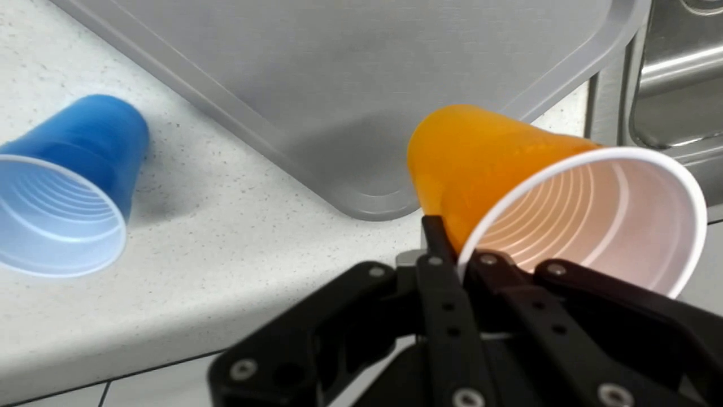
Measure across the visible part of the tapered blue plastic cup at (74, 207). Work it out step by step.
True span ~ 12.2 cm
Edges: (74, 103), (74, 276)
Apparent span = 276 - 103 = 173 px
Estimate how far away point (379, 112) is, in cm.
34.9
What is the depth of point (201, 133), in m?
0.344
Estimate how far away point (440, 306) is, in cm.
9.6
